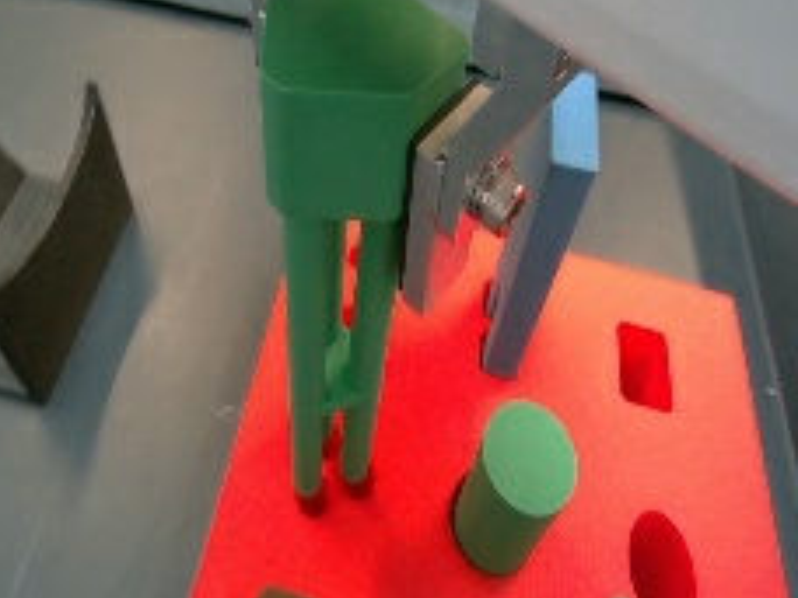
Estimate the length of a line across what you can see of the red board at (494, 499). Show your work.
Physical size ≈ 23.9 cm
Opposite edges: (214, 525), (765, 474)
Size in pixels = √((765 − 214)² + (525 − 474)²) = 553 px
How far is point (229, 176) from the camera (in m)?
0.383
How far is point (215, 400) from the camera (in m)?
0.306
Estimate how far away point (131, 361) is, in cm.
31.6
